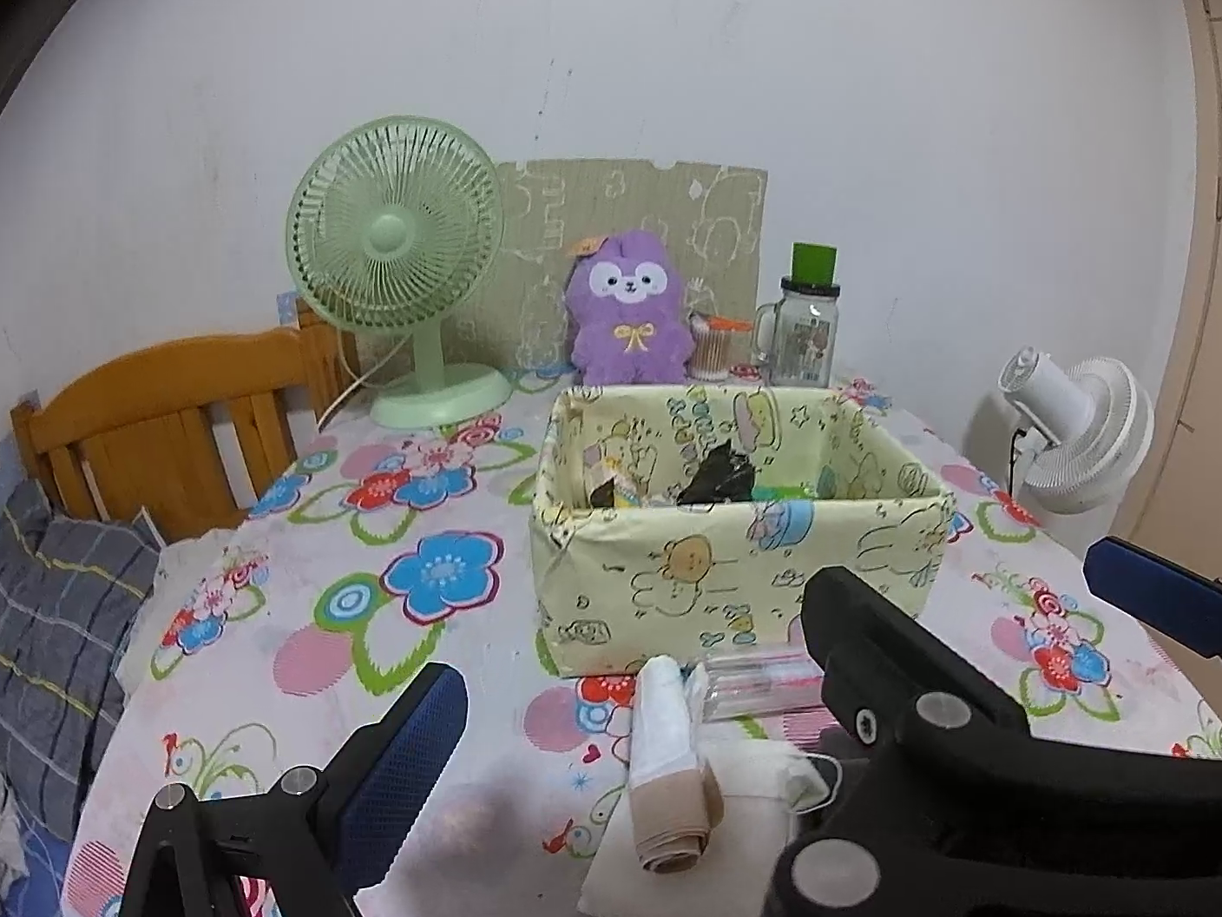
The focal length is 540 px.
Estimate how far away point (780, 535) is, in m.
0.218
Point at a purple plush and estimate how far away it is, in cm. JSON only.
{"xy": [628, 309], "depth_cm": 55.5}
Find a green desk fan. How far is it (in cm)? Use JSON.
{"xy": [398, 257], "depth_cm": 37.9}
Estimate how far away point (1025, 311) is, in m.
0.759
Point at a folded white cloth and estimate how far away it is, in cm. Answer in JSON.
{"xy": [680, 882], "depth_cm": 14.6}
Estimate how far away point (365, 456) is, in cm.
44.7
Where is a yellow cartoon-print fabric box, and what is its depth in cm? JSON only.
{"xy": [741, 570], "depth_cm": 22.4}
